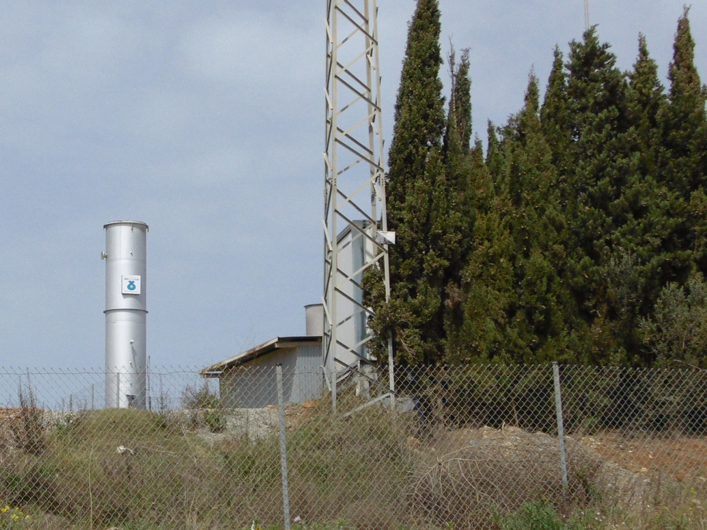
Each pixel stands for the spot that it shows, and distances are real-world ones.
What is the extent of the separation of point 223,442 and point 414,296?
500cm

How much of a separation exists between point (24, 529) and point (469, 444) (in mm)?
4026

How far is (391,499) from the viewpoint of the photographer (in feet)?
24.1

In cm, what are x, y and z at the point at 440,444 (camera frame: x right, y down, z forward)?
(83, 171, 774)

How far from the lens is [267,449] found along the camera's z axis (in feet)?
24.2

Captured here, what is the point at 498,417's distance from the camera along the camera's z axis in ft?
33.3

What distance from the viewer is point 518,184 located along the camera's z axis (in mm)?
12130

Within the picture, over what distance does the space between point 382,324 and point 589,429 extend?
121 inches

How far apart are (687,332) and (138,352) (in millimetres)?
7784

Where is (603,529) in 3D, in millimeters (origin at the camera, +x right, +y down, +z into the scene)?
(2157, 2283, 7010)

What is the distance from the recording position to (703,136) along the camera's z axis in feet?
38.0

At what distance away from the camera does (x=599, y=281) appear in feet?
38.0

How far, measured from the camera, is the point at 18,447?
7.19 m

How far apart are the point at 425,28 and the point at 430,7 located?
0.38 m

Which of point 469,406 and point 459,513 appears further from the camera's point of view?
point 469,406

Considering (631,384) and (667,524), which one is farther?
(631,384)

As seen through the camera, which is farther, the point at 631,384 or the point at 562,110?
the point at 562,110

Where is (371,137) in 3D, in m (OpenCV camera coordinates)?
(0.27, -1.88, 11.94)

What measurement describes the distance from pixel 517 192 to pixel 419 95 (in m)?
2.12

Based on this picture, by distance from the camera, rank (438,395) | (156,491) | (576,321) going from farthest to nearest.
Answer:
(576,321) → (438,395) → (156,491)

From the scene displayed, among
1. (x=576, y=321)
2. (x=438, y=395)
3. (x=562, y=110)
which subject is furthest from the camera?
(x=562, y=110)

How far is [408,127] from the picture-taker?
40.4ft

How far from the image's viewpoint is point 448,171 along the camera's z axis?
1233 cm
